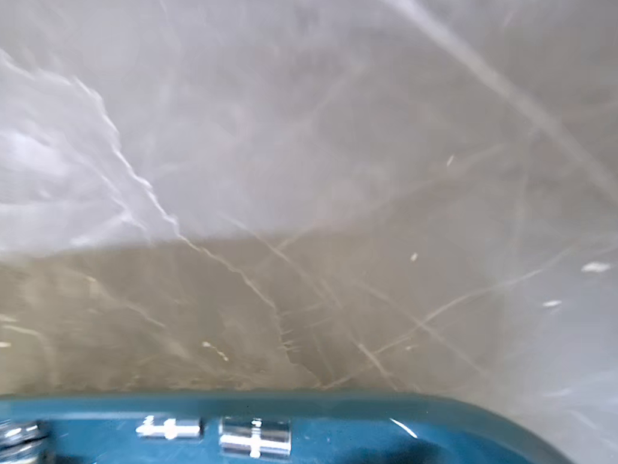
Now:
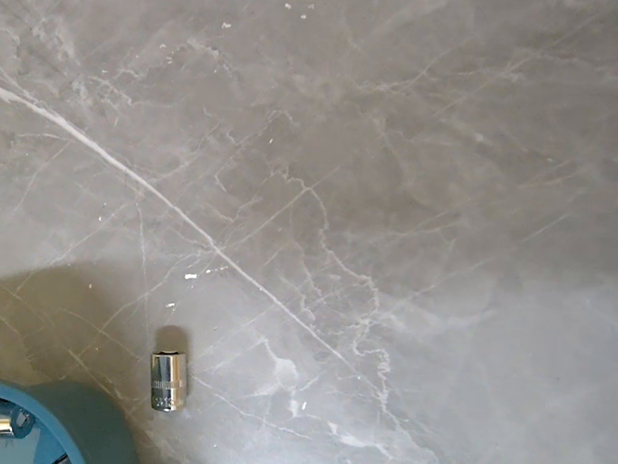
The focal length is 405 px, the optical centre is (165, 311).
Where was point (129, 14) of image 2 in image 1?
out of view
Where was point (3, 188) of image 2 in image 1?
[282, 91]
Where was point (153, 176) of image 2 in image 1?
[559, 110]
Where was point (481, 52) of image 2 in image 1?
out of view
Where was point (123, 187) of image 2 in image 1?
[501, 121]
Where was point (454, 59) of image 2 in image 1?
out of view
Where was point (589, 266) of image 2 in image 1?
out of view
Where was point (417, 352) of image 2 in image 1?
out of view
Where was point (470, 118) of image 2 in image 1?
out of view
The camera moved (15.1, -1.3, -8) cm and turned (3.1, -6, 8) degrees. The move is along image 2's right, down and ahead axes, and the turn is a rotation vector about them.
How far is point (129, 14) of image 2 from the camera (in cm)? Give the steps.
In image 1: out of view, so can't triangulate
Depth by eye ~ 21.7 cm
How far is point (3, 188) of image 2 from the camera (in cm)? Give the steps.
In image 1: (282, 91)
Lens distortion: small, but non-square pixels can throw off triangulation
Depth by eye ~ 24.4 cm
